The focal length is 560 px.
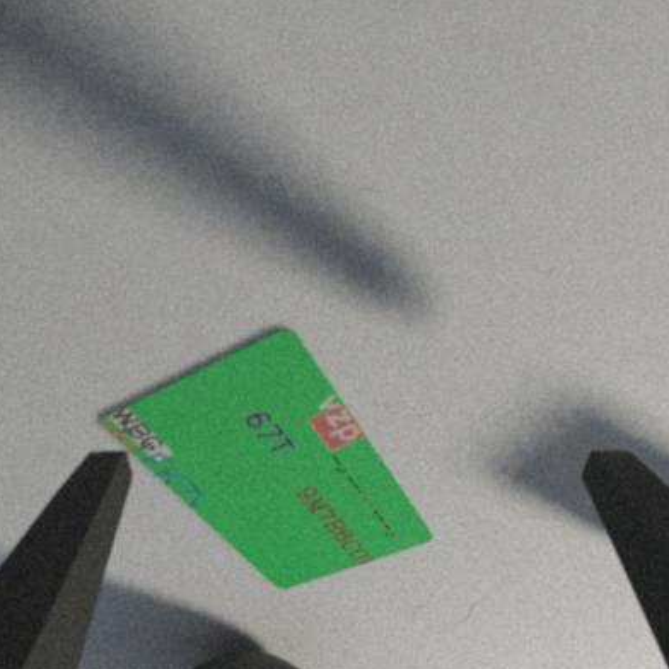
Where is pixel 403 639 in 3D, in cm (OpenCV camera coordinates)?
(2.5, 11.2, 19.5)

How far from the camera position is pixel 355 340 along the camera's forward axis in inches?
4.83

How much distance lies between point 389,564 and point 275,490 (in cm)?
5.0

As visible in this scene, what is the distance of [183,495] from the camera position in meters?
0.145

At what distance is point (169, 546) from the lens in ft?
0.520

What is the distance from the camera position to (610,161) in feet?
0.346

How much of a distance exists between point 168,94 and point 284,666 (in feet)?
0.568

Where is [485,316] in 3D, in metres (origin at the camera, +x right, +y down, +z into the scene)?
(0.032, -0.003, 0.121)

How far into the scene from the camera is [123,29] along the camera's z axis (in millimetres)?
89

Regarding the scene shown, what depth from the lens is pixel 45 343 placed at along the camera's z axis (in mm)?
118

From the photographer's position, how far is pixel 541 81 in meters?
0.097

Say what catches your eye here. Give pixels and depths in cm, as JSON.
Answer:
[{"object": "card", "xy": [273, 463], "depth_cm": 14.1}]

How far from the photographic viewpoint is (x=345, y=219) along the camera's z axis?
108 millimetres
